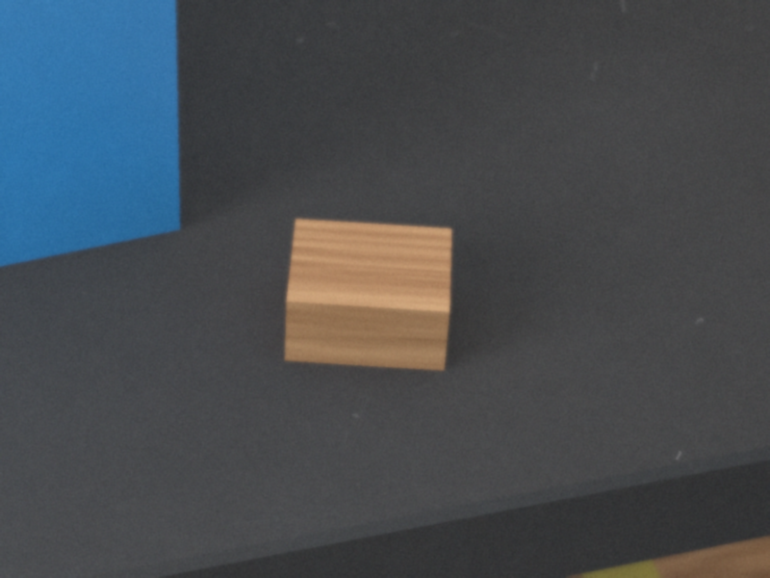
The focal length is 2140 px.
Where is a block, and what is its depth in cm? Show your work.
Location: (369, 295)
Endpoints: (288, 289), (448, 299)
Size in pixels = sqrt((448 - 288)**2 + (299 - 289)**2) = 160 px
Actual size ~ 3.5 cm
Distance = focal length * actual size / size in pixels = 2140 * 3.5 / 160 = 46.8 cm
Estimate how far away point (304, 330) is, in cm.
46.6
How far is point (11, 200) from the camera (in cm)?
48.0
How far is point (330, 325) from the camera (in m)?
0.465
